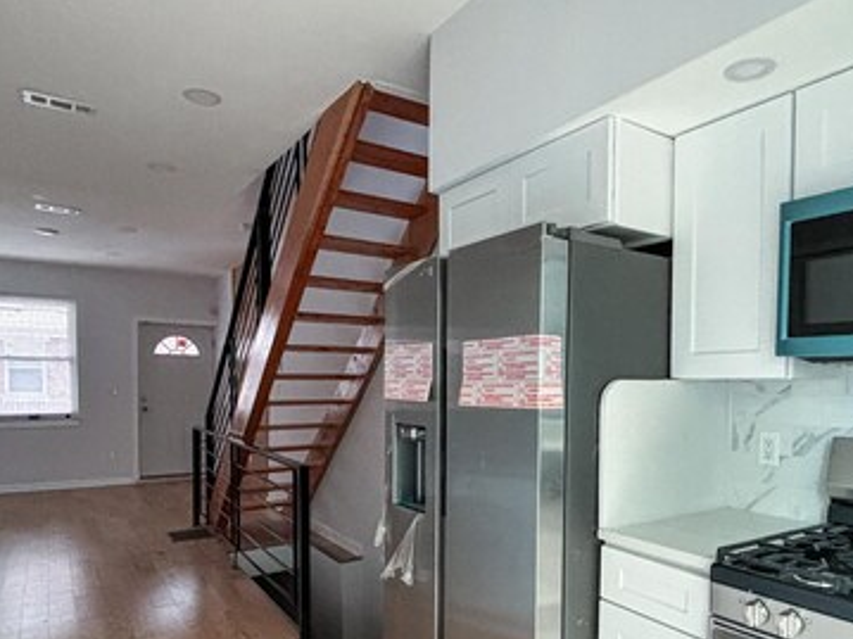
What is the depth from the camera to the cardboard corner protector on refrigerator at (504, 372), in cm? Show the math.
Edges: (460, 372), (564, 372)
Physical size parallel to the image plane ~ 30.3 cm
Size in pixels = 564 - 460 = 104 px
Focal length ~ 620 px
Depth = focal length * physical size / size in pixels = 620 * 30.3 / 104 = 180.6 cm
